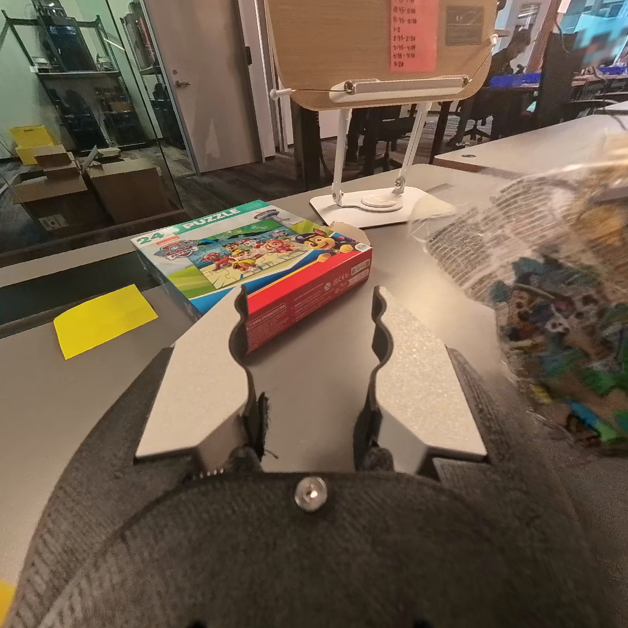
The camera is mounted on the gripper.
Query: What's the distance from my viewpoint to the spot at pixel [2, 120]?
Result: 4.087 meters
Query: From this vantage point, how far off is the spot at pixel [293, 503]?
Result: 0.049 meters
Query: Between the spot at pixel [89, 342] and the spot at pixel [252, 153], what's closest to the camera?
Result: the spot at pixel [89, 342]
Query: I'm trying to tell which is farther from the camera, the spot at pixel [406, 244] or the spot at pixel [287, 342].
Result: the spot at pixel [406, 244]
